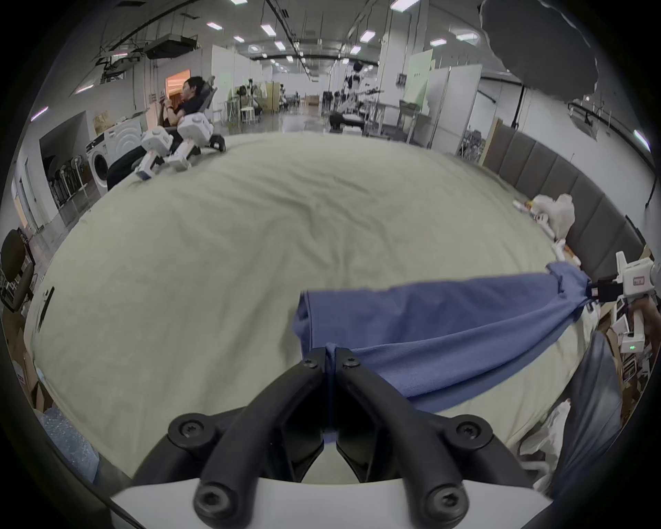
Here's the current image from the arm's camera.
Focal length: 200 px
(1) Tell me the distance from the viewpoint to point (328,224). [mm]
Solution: About 294 mm
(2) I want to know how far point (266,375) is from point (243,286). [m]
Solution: About 0.101 m
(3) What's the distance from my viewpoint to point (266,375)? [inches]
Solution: About 5.6 in
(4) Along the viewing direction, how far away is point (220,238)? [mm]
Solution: About 251 mm
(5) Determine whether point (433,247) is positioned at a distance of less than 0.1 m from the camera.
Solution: No
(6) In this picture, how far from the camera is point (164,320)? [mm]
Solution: About 157 mm
